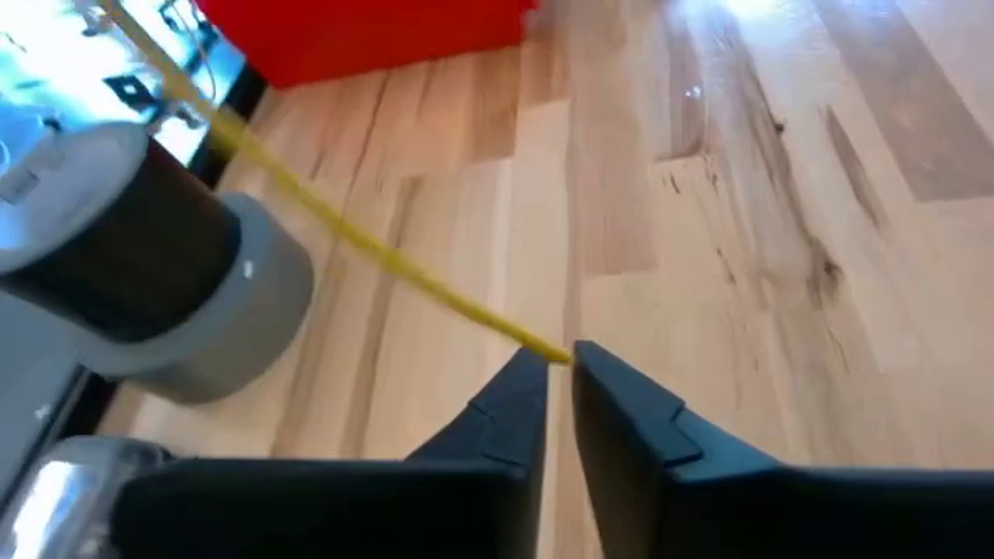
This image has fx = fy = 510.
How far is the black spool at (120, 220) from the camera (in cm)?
25.4
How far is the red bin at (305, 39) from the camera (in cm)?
48.1
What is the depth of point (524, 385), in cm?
8.1
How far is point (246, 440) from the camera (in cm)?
29.2
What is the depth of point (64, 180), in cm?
27.9
